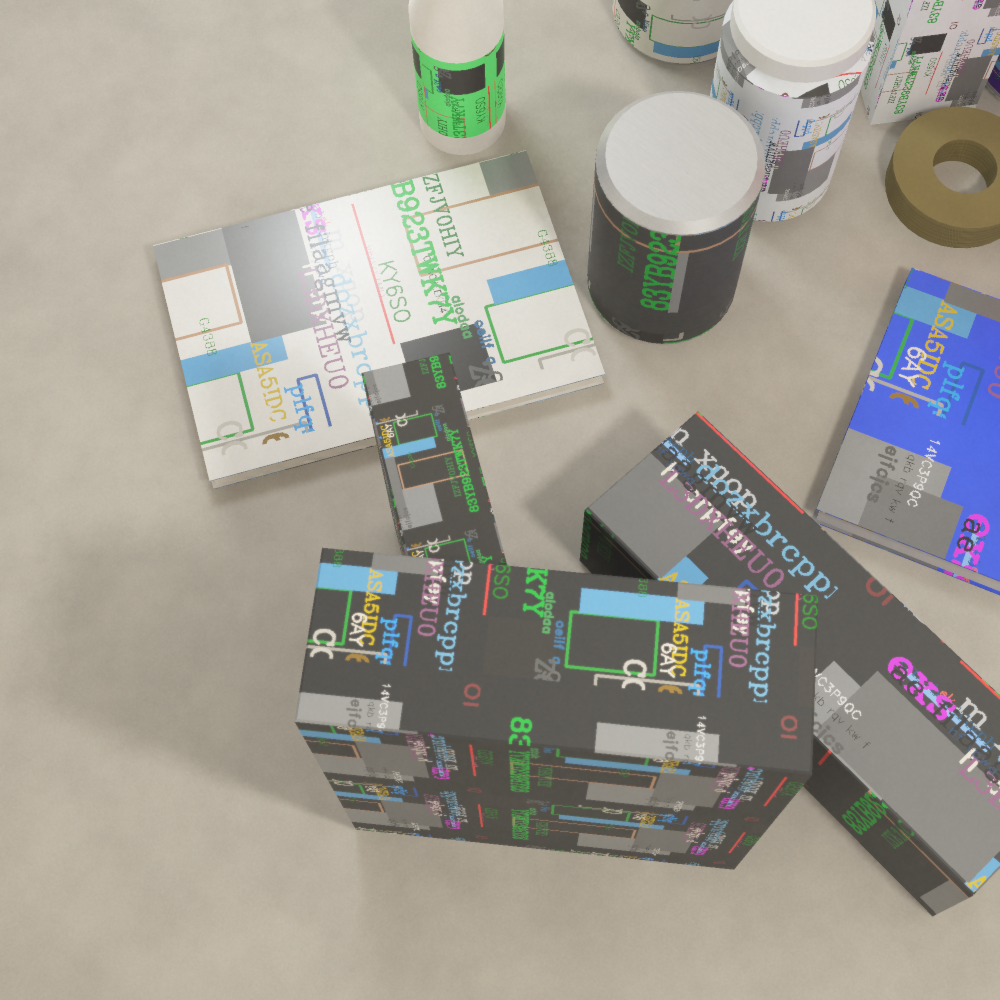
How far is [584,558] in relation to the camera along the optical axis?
0.720m

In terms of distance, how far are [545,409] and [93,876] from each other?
0.297 metres

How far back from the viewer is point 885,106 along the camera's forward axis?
2.634ft

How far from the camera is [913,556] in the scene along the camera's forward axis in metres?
0.727

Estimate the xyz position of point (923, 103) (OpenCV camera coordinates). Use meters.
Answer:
(0.217, -0.203, 0.805)

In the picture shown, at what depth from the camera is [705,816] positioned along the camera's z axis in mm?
574

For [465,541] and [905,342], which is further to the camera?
[905,342]

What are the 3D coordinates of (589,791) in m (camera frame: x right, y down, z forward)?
(0.032, 0.103, 0.555)

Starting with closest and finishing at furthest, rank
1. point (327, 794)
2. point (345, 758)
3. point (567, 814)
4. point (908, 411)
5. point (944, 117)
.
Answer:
point (345, 758) < point (567, 814) < point (327, 794) < point (908, 411) < point (944, 117)

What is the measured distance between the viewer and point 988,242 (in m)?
0.789

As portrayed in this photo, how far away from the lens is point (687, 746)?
1.629ft

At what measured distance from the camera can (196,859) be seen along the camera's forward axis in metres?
0.683

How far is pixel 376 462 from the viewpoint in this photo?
75.1 centimetres

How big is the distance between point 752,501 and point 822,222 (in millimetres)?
198

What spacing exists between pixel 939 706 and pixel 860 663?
1.39 inches

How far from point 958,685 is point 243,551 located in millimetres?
325

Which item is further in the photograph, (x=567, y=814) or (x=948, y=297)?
(x=948, y=297)

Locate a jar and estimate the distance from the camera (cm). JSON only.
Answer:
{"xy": [795, 88], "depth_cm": 69.3}
